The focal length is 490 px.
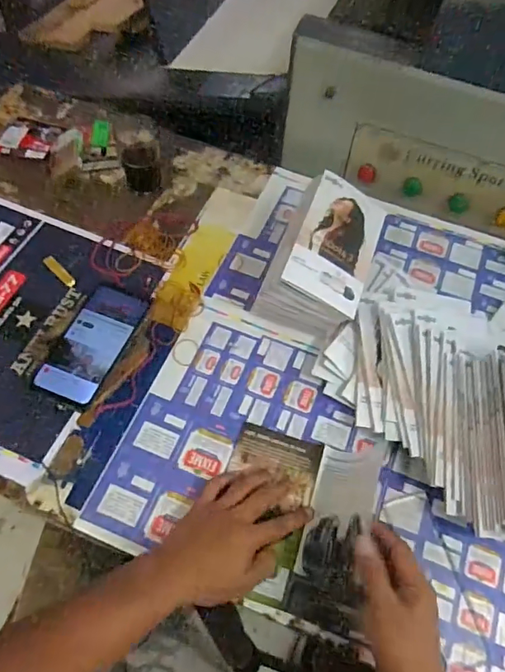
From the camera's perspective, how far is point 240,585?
466 mm

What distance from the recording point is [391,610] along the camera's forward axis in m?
0.41

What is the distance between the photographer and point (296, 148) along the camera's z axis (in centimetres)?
81.0

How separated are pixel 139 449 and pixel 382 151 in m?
0.58

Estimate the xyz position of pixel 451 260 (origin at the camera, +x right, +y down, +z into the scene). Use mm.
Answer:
(295, -111, 729)

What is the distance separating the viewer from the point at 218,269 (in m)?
0.70

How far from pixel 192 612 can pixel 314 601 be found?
0.486ft

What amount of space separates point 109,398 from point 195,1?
0.97m

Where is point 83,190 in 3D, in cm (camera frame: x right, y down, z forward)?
(-25.3, -21.7, 74.4)

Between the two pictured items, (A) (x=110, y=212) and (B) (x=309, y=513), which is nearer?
(B) (x=309, y=513)

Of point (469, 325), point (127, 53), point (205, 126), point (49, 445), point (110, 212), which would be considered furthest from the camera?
point (127, 53)

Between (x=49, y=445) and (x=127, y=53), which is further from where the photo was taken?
(x=127, y=53)

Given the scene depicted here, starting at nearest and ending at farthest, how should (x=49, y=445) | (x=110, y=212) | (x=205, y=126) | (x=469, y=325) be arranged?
(x=49, y=445), (x=469, y=325), (x=110, y=212), (x=205, y=126)

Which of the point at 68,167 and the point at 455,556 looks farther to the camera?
the point at 68,167

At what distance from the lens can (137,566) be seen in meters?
0.46

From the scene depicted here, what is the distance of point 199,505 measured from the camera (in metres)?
0.51

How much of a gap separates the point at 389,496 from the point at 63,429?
380mm

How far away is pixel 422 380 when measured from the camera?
1.859 ft

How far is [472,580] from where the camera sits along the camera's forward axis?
51.2 cm

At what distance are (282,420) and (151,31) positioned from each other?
0.94 m

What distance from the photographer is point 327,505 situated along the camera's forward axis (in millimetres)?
533

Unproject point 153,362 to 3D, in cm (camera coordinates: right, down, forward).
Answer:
(-12.3, 3.3, 61.4)

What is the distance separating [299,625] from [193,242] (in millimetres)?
502
